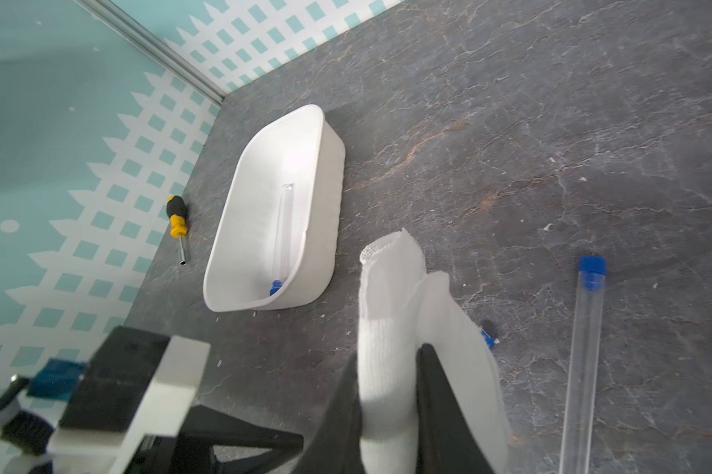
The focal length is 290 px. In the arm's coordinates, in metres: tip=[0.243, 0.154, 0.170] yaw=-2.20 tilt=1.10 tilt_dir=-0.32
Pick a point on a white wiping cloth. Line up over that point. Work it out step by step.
White wiping cloth: pixel (399, 323)
Spot straight below the gripper: (502, 387)
Offset right in the image: about 0.016 m, ignoring height (the point only appears left of the landing spot because of the viewpoint)
Offset up in the image: about 0.009 m
Image right, in the arm's axes = (cos(yaw), sin(yaw)) = (cos(-2.20), sin(-2.20)) = (-0.589, -0.808)
Image up, in the arm's axes = (-sin(yaw), cos(yaw)) = (0.808, -0.589)
Move = offset right * image right + offset up * image up = 0.016 * (-0.589, -0.808) + 0.009 * (0.808, -0.589) = (-0.002, -0.018) m
Target = tip + move = (0.243, 0.154) + (-0.002, -0.018) = (0.241, 0.136) m
Distance to move = sqrt((-0.002)^2 + (-0.018)^2) = 0.018 m
Lined up before moving (within 0.02 m)? 0.018 < 0.02, so yes
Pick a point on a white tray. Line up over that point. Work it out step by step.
White tray: pixel (295, 153)
Spot straight below the gripper: (502, 387)
Offset right in the image: about -0.253 m
Offset up in the image: about 0.296 m
Image right, in the arm's axes = (cos(yaw), sin(yaw)) = (cos(-2.20), sin(-2.20)) = (-0.589, -0.808)
Image up, in the arm's axes = (-sin(yaw), cos(yaw)) = (0.808, -0.589)
Move = offset right * image right + offset up * image up = -0.253 * (-0.589, -0.808) + 0.296 * (0.808, -0.589) = (0.388, 0.030) m
Target = tip + move = (0.243, 0.154) + (0.388, 0.030) = (0.631, 0.184) m
Distance to move = sqrt(0.388^2 + 0.030^2) = 0.389 m
Lined up before moving (within 0.02 m)? 0.389 >= 0.02, so no
